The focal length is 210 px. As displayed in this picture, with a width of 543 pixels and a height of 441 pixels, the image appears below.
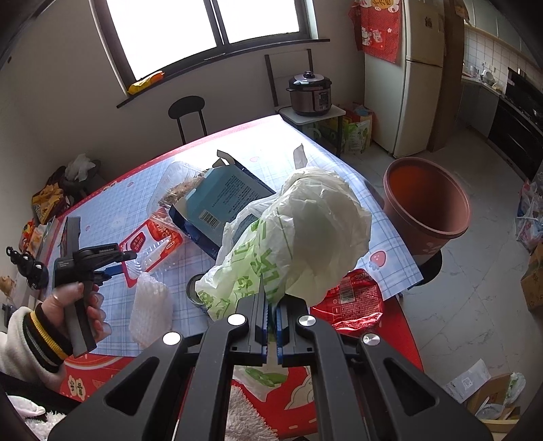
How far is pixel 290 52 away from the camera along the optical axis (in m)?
1.107

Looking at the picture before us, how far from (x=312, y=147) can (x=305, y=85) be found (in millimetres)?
860

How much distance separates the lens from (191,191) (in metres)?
0.303

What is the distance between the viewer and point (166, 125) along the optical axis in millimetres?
1196

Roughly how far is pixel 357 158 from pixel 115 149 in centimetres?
185.6

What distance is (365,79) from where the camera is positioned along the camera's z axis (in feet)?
4.159

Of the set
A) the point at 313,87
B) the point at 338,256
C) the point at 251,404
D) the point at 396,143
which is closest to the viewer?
the point at 338,256

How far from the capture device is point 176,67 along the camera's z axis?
100.6 cm

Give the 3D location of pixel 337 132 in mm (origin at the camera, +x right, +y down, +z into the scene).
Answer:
(502, -690, 1387)

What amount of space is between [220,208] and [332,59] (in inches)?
65.66

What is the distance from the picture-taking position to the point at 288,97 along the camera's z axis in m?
1.393

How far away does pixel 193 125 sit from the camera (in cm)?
127.8

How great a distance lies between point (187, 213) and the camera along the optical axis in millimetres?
295

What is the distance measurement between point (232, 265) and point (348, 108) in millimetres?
1885

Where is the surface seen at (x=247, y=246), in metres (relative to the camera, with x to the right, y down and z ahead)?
(-0.013, 0.011, 0.117)

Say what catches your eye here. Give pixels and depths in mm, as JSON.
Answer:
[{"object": "plastic bag", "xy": [291, 237], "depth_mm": 99}]

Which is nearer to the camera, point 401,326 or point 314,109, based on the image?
point 401,326

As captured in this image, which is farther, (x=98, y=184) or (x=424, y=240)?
(x=98, y=184)
